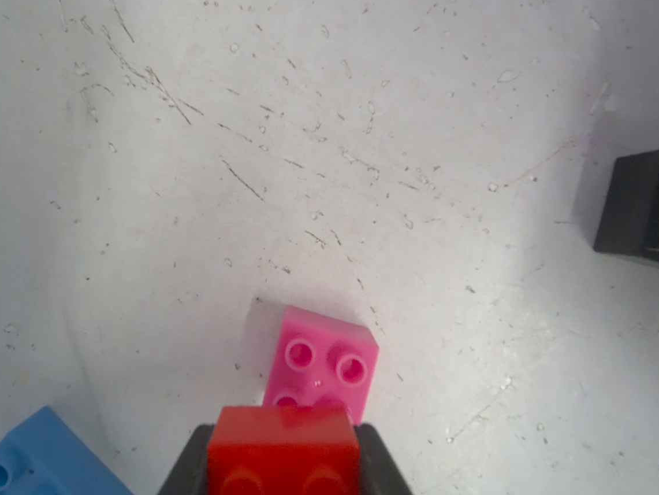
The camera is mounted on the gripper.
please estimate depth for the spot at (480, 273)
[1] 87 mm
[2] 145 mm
2
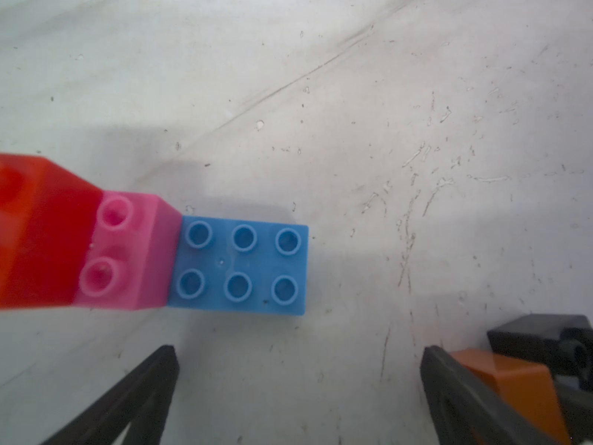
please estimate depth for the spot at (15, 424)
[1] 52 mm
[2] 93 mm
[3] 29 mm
2
